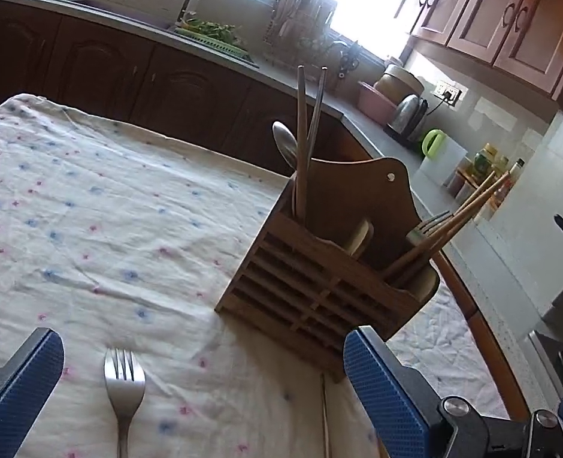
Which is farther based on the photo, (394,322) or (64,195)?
(64,195)

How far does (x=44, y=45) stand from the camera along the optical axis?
963 mm

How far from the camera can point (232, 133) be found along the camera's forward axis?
1314mm

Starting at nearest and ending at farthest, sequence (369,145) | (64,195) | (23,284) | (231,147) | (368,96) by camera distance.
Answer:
(23,284) < (64,195) < (369,145) < (231,147) < (368,96)

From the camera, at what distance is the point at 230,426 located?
24.0 centimetres

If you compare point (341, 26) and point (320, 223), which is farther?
point (341, 26)

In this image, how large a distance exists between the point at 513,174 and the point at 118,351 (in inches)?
52.85

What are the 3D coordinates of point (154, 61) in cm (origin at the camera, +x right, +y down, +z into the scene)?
(-40.6, -56.8, 110.0)

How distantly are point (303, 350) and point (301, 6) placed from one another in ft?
4.987

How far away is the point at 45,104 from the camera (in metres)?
0.430

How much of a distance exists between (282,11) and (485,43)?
0.863 meters

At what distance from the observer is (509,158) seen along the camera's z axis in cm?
120.1

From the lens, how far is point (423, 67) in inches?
71.79

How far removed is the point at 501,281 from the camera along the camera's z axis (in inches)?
29.40

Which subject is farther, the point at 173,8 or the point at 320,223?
the point at 173,8

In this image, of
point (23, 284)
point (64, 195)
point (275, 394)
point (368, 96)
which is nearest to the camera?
point (23, 284)

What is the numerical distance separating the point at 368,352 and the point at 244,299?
21.9 centimetres

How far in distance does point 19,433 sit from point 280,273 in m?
0.239

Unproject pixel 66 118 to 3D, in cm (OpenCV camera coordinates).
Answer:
(-29.4, -15.8, 43.9)

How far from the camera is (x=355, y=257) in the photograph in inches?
10.83

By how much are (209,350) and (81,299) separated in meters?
0.111

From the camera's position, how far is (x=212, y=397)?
0.252 meters

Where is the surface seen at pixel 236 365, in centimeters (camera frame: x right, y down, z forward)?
(-3.3, 11.2, 28.8)
